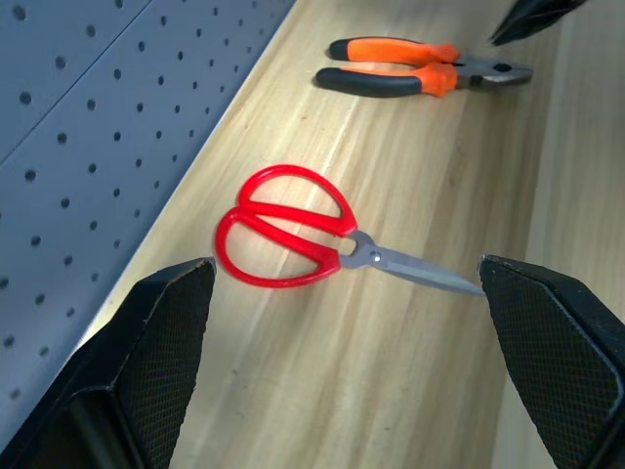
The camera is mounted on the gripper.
**Checking: how far is the scissors seen at (294, 239) from the spot at (183, 288)? Roughly is fine. Tell me briefly.**
They're about 6 inches apart.

**Could you estimate how far the scissors seen at (294, 239) is from the camera? Roughly is fine. Tell me briefly.**
10 inches or so.

**Farther one, the spot at (421, 322) or the spot at (183, 288)? Tell me briefly.**
The spot at (421, 322) is further.

**How far apart, point to point, are the spot at (278, 420) and the spot at (563, 220)? Roughly is fine. Tell me briefly.**
It's about 8 inches.

**At what distance from the camera does the spot at (107, 99) appear? Roughly is fine. Tell me briefly.**
It's roughly 8 inches from the lens.

**How far away does the spot at (476, 162) sit from the point where this was shot? Roughly is fine. Tell me briefly.**
The camera is 10 inches from the spot at (476, 162).

**Where along the depth axis is the spot at (563, 220), counting from the camera? Roughly is fine. Tell me briefly.**
Around 9 inches.

